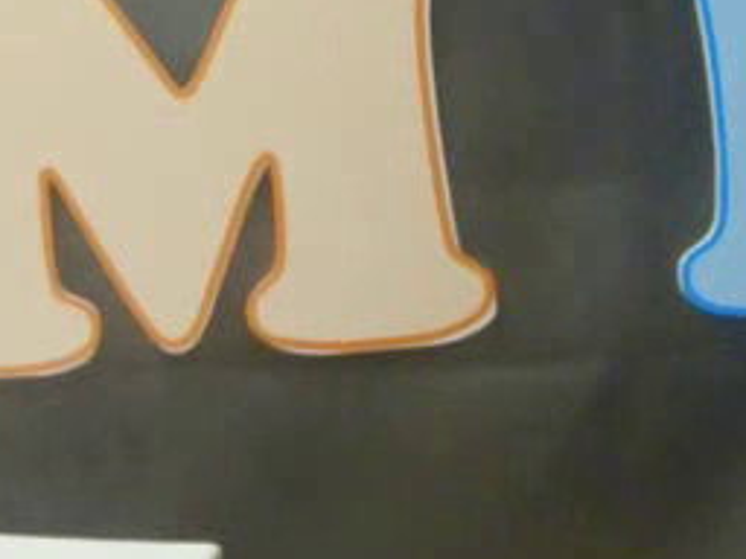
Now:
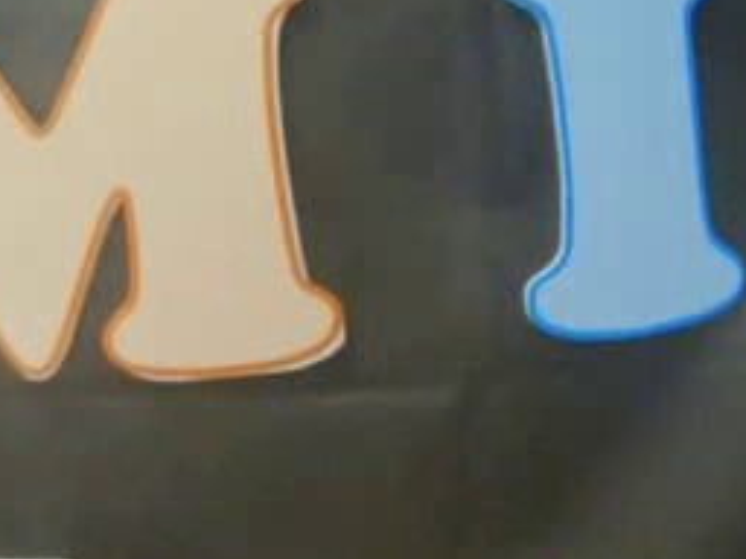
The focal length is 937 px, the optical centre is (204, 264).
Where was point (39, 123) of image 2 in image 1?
[182, 84]
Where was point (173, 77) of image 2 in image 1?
[321, 38]
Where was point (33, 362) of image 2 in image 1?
[172, 334]
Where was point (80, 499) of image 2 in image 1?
[222, 477]
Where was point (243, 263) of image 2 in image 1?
[393, 231]
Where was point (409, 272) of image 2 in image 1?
[562, 243]
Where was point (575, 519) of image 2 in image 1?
[721, 503]
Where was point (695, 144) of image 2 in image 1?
out of view
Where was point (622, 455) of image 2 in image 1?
out of view
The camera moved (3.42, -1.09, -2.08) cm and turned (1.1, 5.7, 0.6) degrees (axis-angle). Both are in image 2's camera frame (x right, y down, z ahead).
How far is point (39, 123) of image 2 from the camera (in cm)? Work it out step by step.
In image 1: (182, 84)
Lens distortion: too large to triangulate
Depth by eye ≈ 58.2 cm
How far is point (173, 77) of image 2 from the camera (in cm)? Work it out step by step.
In image 1: (321, 38)
Lens distortion: too large to triangulate
Depth by eye ≈ 57.5 cm
